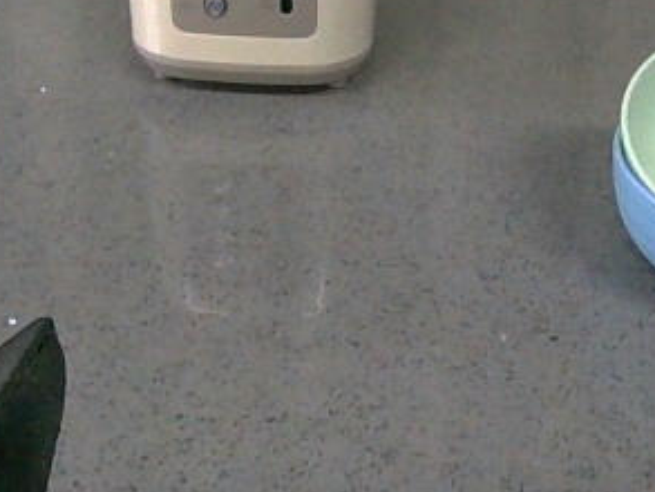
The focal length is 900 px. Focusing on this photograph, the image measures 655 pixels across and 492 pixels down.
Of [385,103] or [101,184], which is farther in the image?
[385,103]

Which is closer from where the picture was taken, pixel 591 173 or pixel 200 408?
pixel 200 408

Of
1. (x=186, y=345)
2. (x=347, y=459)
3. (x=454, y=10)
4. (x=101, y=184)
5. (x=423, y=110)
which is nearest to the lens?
(x=347, y=459)

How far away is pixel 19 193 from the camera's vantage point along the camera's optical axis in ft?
1.508

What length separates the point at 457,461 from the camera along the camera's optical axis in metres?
0.329

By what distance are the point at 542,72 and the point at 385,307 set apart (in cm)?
26.7

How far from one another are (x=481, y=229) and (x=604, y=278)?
6.4 centimetres

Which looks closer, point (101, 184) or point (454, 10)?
point (101, 184)

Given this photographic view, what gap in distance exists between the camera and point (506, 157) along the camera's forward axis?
1.631 ft

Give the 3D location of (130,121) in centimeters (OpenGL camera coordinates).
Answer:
(-11.5, 7.3, -52.0)

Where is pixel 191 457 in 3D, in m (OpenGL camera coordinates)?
(-0.049, -0.075, -0.328)

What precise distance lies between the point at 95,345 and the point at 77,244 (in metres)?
0.072

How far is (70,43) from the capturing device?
60.7 cm

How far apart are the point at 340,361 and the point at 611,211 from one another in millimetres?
179

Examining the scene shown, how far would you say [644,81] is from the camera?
1.359 ft

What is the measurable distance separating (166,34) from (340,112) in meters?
0.113

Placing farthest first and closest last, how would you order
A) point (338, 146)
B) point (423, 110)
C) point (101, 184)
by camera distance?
point (423, 110)
point (338, 146)
point (101, 184)

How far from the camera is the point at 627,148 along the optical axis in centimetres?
38.2

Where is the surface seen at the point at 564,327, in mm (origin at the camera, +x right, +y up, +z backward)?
(102, -35, -386)

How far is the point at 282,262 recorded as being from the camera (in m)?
0.419

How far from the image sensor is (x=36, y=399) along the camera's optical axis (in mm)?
94

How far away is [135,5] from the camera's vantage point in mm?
518

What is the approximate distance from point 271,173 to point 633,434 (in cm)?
22.9
